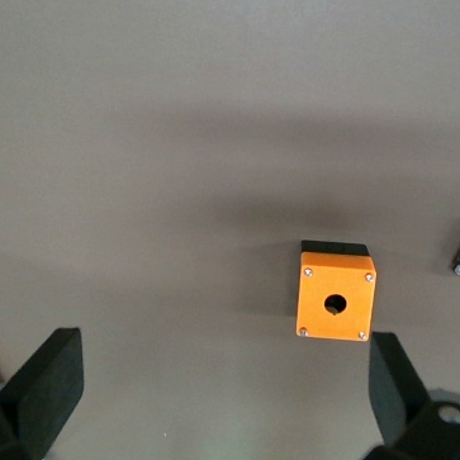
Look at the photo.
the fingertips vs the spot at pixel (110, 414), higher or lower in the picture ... higher
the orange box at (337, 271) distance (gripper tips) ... 316 mm
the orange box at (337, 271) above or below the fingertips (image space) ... above
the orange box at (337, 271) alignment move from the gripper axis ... right 85 mm, down 76 mm
